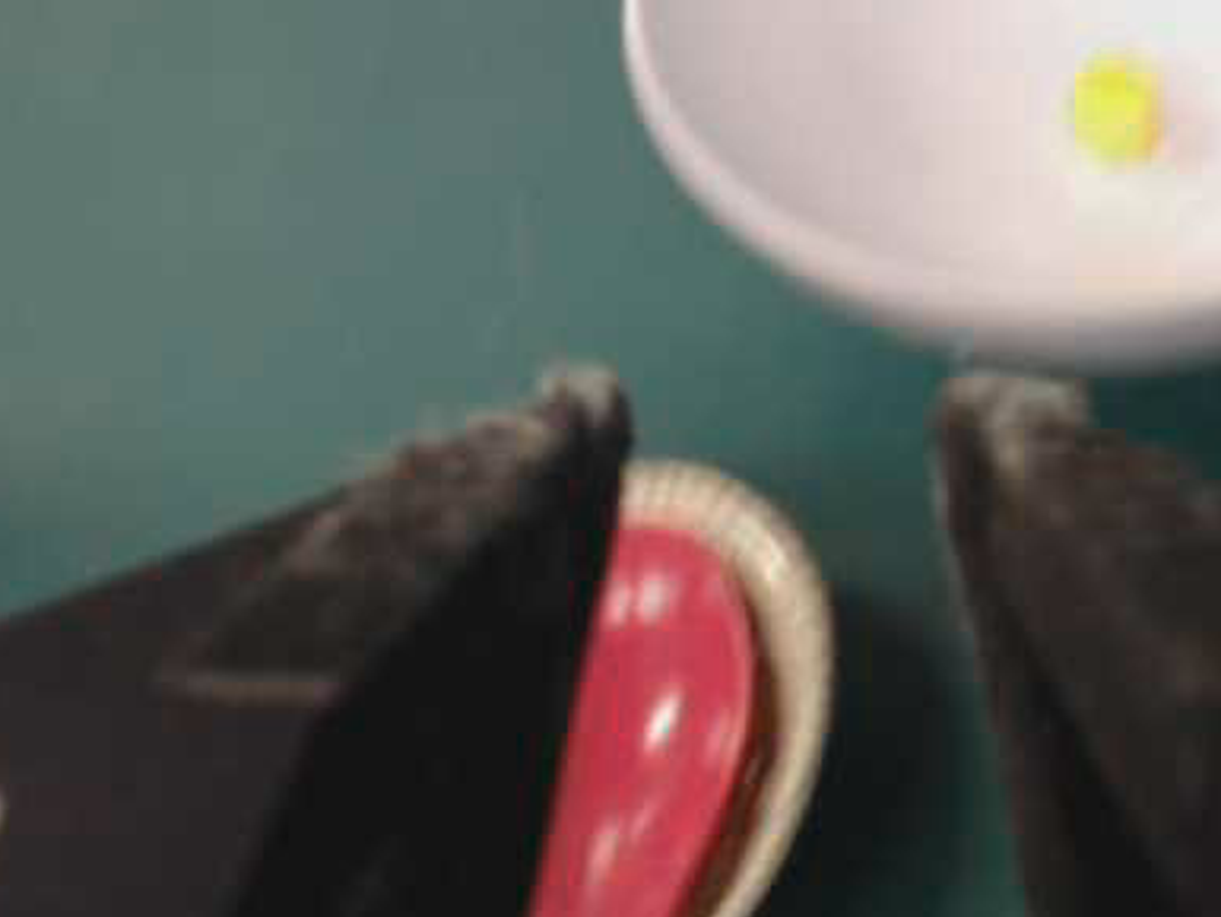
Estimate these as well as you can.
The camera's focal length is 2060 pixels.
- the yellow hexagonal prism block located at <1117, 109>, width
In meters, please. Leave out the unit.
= 0.016
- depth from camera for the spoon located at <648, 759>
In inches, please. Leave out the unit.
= 11.5
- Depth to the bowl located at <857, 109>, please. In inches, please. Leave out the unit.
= 14.1
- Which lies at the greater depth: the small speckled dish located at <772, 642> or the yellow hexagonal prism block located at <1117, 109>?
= yellow hexagonal prism block
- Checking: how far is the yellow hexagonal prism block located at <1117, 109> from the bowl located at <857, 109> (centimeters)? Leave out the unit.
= 4.5
